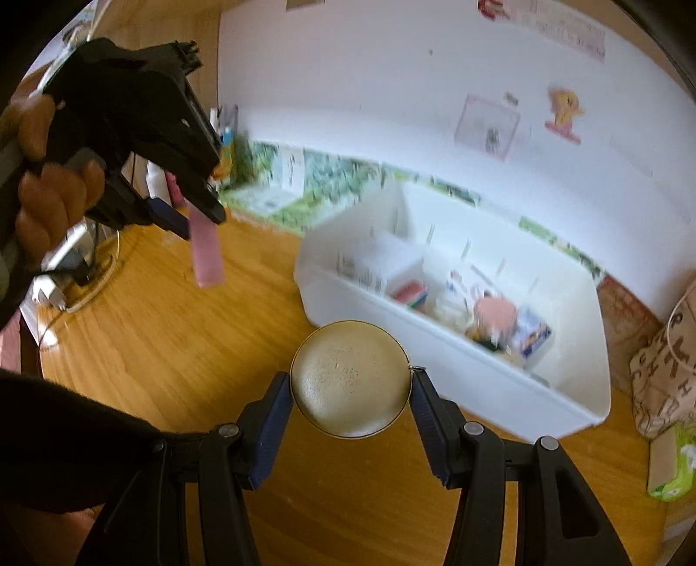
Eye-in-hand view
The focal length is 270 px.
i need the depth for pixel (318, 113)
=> About 34.9 cm.
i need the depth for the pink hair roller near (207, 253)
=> About 17.5 cm.
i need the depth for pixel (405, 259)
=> About 22.3 cm.
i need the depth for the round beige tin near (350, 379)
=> About 10.9 cm.
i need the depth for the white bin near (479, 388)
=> About 18.7 cm.
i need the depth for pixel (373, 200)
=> About 31.1 cm.
